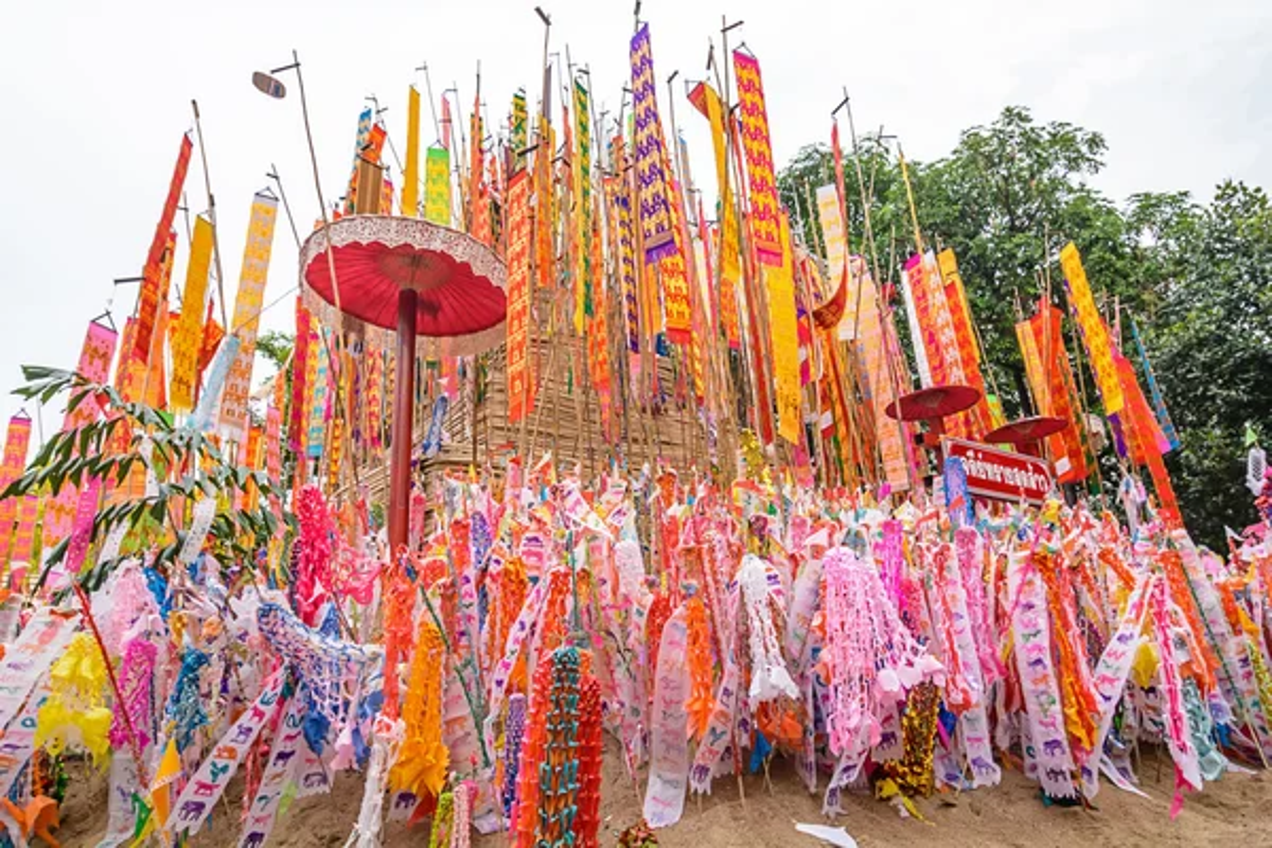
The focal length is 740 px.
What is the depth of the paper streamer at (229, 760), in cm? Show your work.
Edge pixels: (283, 667), (172, 834)
True span: about 35.4 cm
Apparent span = sqrt((283 - 172)^2 + (834 - 667)^2) = 201 px
Distance from the camera = focal length * true span / apparent span = 740 * 35.4 / 201 = 130.3 cm
